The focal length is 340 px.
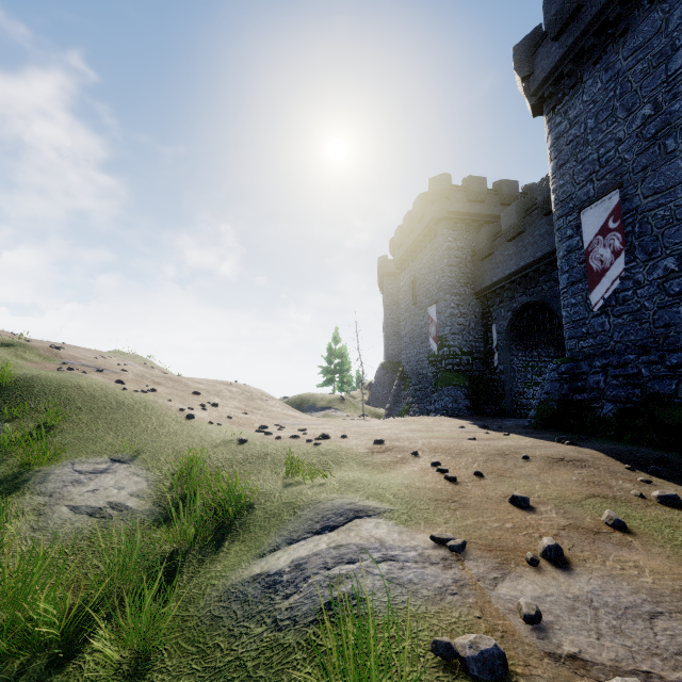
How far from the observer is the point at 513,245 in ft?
66.5

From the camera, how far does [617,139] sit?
37.7 feet

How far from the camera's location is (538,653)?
8.36 ft

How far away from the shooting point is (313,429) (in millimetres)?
11547

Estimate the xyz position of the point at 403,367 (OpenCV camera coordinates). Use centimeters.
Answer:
(591, 247, 3231)

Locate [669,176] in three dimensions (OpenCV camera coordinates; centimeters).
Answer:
(947, -475, 983)

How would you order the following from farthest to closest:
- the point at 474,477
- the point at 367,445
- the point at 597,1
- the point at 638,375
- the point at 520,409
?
the point at 520,409 → the point at 597,1 → the point at 638,375 → the point at 367,445 → the point at 474,477

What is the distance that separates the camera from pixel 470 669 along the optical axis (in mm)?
2365

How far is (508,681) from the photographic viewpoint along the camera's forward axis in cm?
233

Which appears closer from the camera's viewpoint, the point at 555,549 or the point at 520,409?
the point at 555,549

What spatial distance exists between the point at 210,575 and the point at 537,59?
21.1 metres

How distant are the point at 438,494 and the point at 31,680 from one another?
4952 millimetres

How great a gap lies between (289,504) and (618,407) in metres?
10.5

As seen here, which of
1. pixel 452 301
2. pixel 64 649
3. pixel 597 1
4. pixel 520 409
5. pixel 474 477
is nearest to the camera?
pixel 64 649

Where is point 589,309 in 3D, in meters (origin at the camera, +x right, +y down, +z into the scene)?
(8.98, -1.14, 12.31)

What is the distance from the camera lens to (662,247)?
996cm

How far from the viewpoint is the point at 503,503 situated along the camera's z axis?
200 inches

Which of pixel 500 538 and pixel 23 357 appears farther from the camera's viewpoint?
pixel 23 357

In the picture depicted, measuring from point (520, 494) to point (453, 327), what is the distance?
1965cm

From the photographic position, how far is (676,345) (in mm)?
9500

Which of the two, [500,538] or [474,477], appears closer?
[500,538]

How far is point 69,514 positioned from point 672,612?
305 inches

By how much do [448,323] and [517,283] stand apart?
522cm
